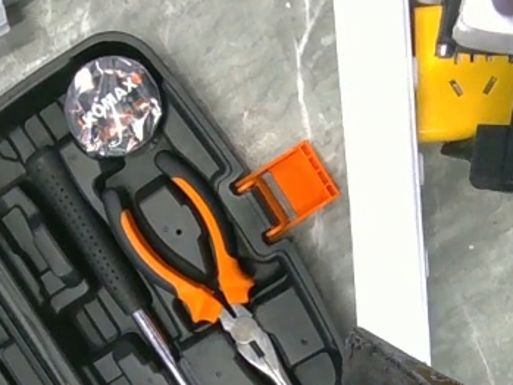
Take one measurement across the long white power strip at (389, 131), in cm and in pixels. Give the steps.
Physical size ≈ 2.9 cm
Edge pixels: (345, 135), (415, 130)
Size in pixels = √((415 - 345)² + (135 - 130)²) = 70 px
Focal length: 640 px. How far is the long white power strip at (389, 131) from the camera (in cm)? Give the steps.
Distance = focal length · physical size / size in pixels = 640 · 2.9 / 70 = 26.5 cm
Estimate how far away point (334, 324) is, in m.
0.334
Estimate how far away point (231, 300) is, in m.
0.346
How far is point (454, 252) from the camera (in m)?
0.347
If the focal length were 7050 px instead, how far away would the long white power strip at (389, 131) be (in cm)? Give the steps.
Distance = focal length · physical size / size in pixels = 7050 · 2.9 / 70 = 292.1 cm
